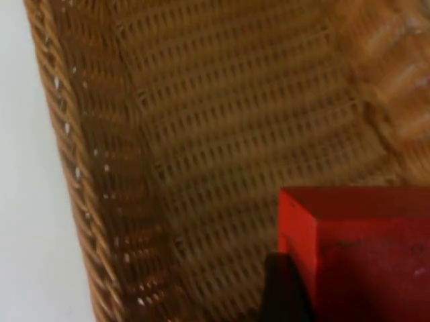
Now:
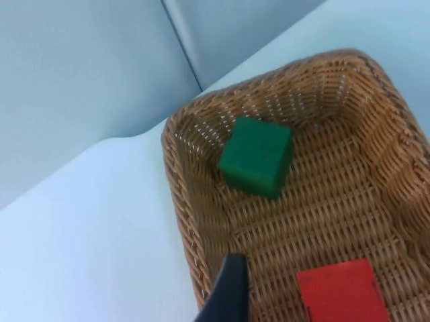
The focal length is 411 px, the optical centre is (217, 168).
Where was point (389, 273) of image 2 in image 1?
[339, 145]
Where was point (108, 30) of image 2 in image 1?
out of view
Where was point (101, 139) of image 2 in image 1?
out of view
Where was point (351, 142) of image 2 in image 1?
out of view
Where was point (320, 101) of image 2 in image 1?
out of view
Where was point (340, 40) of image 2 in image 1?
out of view
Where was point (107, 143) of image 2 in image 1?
out of view
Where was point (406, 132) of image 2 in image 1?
out of view
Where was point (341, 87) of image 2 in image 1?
out of view
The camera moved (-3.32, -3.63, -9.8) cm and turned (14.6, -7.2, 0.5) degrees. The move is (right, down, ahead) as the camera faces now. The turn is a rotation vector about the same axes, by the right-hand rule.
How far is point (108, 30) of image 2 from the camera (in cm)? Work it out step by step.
Same point in image 1: out of view, so can't triangulate
Depth ≈ 37.1 cm
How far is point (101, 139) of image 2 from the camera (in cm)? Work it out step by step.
Same point in image 1: out of view, so can't triangulate
Depth ≈ 45.9 cm
